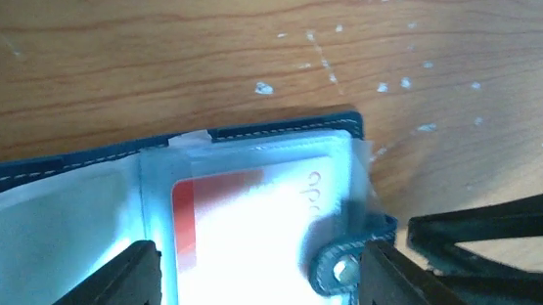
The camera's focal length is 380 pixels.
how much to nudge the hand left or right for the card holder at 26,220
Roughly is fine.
Left: 6 centimeters

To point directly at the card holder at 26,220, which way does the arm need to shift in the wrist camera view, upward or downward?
Up

